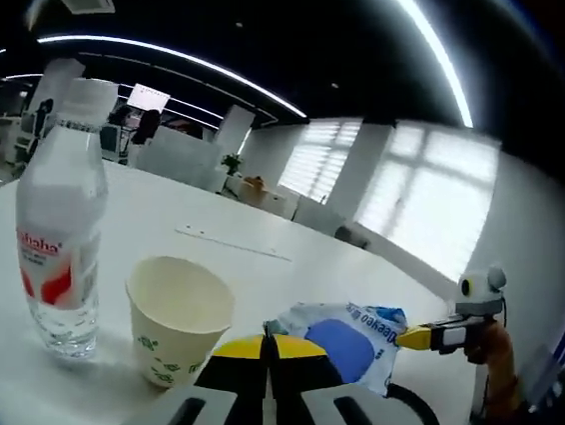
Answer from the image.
Q: Order the point at (440, 178) and the point at (246, 115) by distance to the camera: which is closest?
A: The point at (440, 178).
Q: What is the direct line distance between the point at (440, 178) and the point at (363, 190)? A rough figure will do.
A: About 1.1 m.
Q: How far does the point at (340, 220) sit from the point at (416, 116)? A rough figure will do.
A: About 2.1 m.
Q: please estimate depth for the point at (363, 190)
A rough figure will do.
A: About 2.9 m.
Q: I want to know how far the point at (422, 116) is from the camera. A rough figure will do.
A: About 2.4 m.
Q: the depth at the point at (416, 116)? A rough figure will do.
A: About 2.5 m.
Q: What is the direct line distance between the point at (381, 208) and the point at (246, 115)? A rough figure will do.
A: About 4.9 m.
